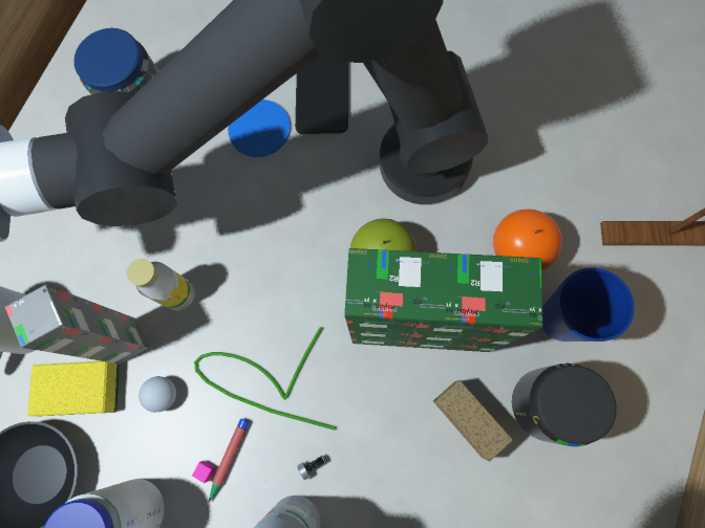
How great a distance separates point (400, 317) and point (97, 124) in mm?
328

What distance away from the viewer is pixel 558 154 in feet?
2.44

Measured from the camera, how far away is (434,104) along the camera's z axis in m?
0.53

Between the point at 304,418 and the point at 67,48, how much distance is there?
64.5cm

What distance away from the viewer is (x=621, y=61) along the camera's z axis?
77.4cm

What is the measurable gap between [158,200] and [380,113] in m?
0.36

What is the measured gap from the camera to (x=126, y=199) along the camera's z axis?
1.676 feet

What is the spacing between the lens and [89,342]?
570mm

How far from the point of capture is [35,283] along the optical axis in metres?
0.72

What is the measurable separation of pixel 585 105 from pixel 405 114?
346mm

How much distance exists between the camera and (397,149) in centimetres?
71.4

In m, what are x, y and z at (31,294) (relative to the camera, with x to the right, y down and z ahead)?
(-0.298, 0.029, 0.505)

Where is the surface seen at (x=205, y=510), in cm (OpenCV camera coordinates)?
(-17.4, 29.1, 64.4)

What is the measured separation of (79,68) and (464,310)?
0.53m

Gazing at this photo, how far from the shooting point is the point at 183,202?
0.74 metres

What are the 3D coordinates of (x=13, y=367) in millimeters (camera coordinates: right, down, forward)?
(-434, 132, 694)

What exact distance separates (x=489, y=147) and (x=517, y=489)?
0.43 m

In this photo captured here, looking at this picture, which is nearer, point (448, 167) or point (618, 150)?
point (448, 167)

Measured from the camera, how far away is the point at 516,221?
651 millimetres

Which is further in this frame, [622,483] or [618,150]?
[618,150]
